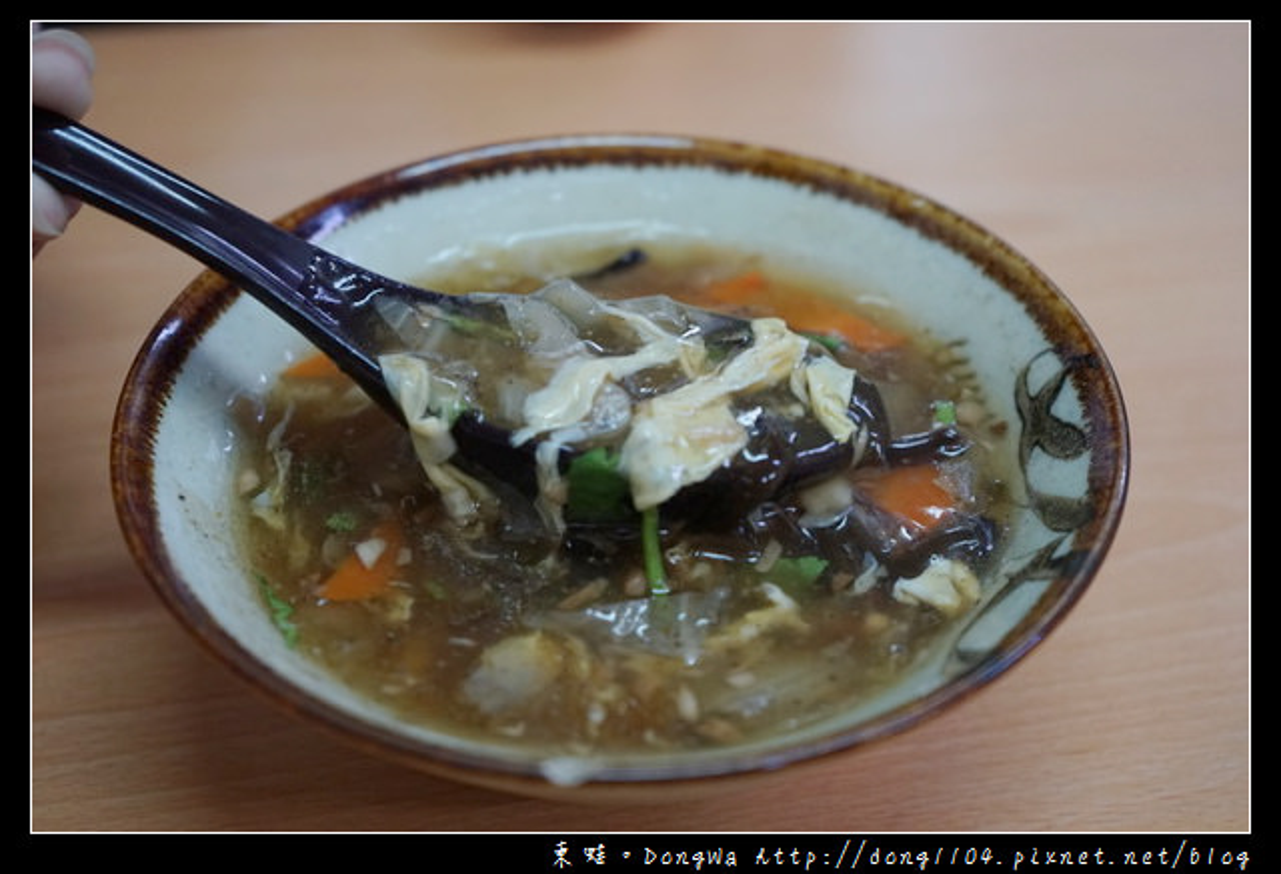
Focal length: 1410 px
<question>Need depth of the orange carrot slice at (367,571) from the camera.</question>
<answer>About 0.229 m from the camera.</answer>
